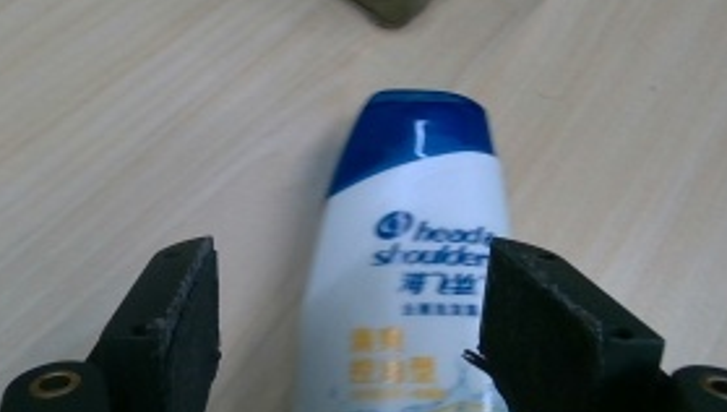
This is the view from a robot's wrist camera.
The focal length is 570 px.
[request] hey which is further back, the shampoo bottle near 415,361 or the point at 1,230
[reply] point at 1,230
[request] What's the z-distance of the point at 181,379 from the camera? (in centimeters) Number only.
[reply] 7.2
[request] What is the depth value of the point at 407,251? (in centimeters) Number only.
[reply] 14.7
